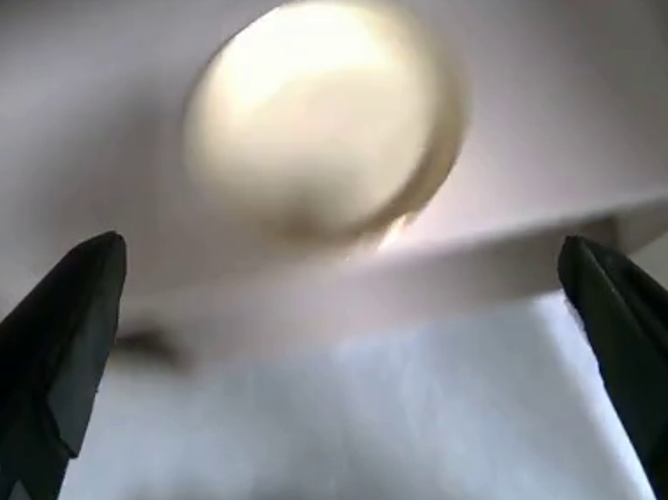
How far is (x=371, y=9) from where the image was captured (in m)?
0.338

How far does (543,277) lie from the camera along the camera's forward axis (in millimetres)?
552

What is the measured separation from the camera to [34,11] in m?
0.372

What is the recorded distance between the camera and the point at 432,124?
312mm

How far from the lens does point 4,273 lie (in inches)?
12.68

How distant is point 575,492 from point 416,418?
7.26 inches

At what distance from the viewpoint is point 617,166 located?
0.290 metres

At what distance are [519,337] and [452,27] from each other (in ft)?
1.480

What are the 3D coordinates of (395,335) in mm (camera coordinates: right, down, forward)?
(73, 105, 708)

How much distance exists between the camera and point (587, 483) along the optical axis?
636 millimetres

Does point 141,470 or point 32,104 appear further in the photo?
point 141,470

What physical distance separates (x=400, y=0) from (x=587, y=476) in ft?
1.798

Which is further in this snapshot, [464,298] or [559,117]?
[464,298]

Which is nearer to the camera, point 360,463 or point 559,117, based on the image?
point 559,117

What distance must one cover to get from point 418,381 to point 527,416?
12.7 centimetres

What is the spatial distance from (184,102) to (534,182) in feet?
0.653

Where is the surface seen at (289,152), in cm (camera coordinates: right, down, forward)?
(-2.5, -5.4, 32.0)

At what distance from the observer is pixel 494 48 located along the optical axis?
319mm

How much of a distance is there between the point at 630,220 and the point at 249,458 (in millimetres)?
510

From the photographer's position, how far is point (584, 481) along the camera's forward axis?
63.7cm

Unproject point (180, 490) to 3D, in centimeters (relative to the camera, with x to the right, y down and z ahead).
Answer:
(-18.7, 29.2, 68.5)
